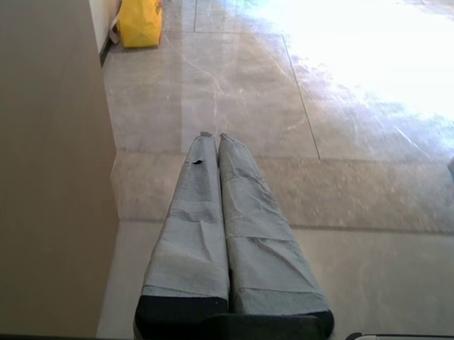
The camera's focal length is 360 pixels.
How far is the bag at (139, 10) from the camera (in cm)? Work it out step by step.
Physical span ≈ 17.9 cm
Endpoints: (120, 10), (162, 10)
Span in the image = 162 - 120 = 42 px
Depth = focal length · physical span / span in the image = 360 · 17.9 / 42 = 153.4 cm
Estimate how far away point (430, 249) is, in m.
0.842
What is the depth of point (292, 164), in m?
1.040
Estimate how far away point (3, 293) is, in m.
0.356
